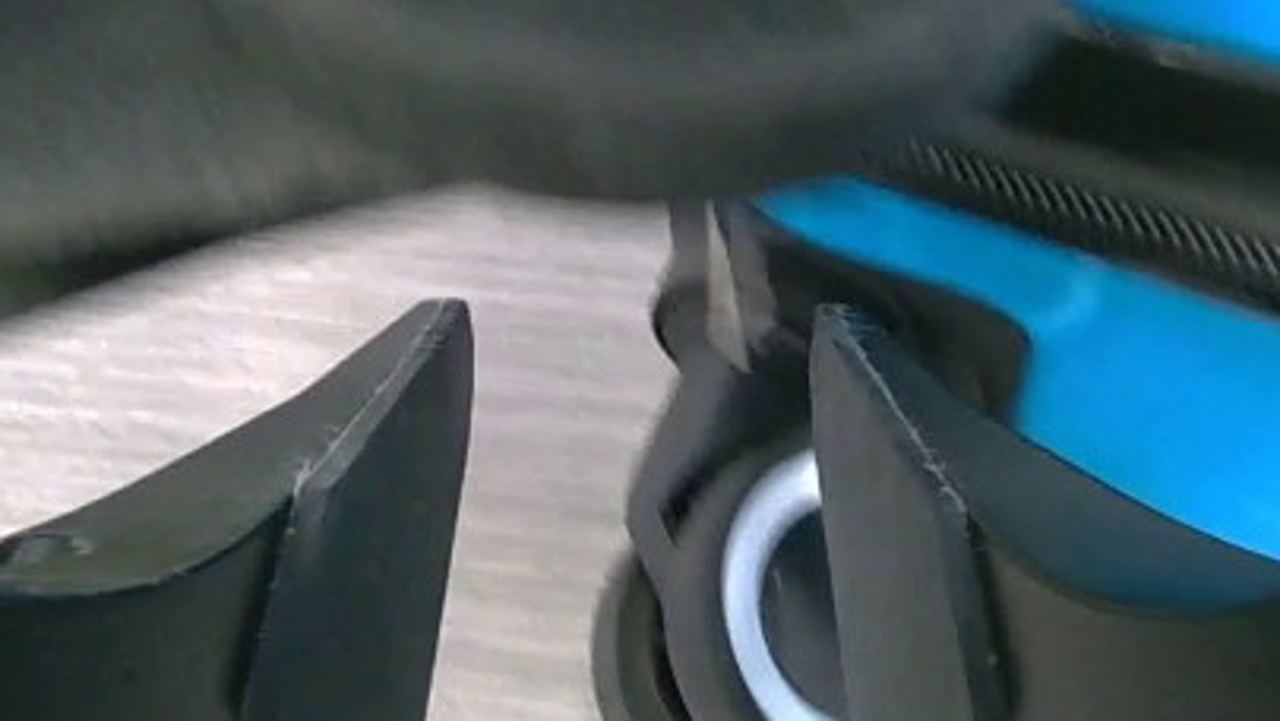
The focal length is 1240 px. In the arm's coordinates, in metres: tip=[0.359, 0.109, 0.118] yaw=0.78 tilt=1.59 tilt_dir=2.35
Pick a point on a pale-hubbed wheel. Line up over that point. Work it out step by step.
Pale-hubbed wheel: pixel (734, 671)
Spot straight below the gripper: (683, 511)
Gap right in the image ~ 0.006 m
Gap up in the image ~ -0.020 m
Image right, in the arm's axes = (cos(yaw), sin(yaw)) = (cos(0.78), sin(0.78)) = (0.711, 0.703)
Image up, in the arm's axes = (-sin(yaw), cos(yaw)) = (-0.703, 0.711)
Move = gap right * image right + gap up * image up = 0.006 * (0.711, 0.703) + (-0.020) * (-0.703, 0.711) = (0.018, -0.010) m
New position = tip + move = (0.359, 0.109) + (0.018, -0.010) = (0.377, 0.099) m
Distance to move = sqrt(0.018**2 + (-0.010)**2) = 0.021 m
Already lined up (within 0.02 m)? 0.021 >= 0.02, so no
